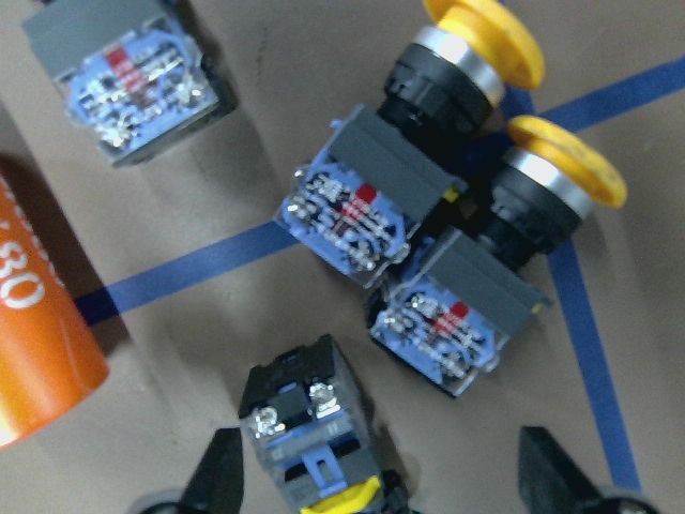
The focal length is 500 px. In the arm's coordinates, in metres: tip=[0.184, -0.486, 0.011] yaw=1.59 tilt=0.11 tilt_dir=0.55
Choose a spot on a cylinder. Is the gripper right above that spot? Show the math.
Cylinder: at (54, 364)
Spot straight below the gripper: (378, 415)
Error right in the image ≈ -0.087 m
Error up in the image ≈ 0.038 m
Image right, in the arm's axes = (cos(yaw), sin(yaw)) = (cos(1.59), sin(1.59)) = (-0.019, 1.000)
Image up, in the arm's axes = (-sin(yaw), cos(yaw)) = (-1.000, -0.019)
Move = error right × image right + error up × image up = -0.087 × (-0.019, 1.000) + 0.038 × (-1.000, -0.019) = (-0.036, -0.088) m
Target = tip + move = (0.184, -0.486) + (-0.036, -0.088) = (0.148, -0.574) m
Length of the move = √((-0.036)² + (-0.088)²) = 0.095 m
Lined up (within 0.02 m)? 0.095 ≥ 0.02, so no
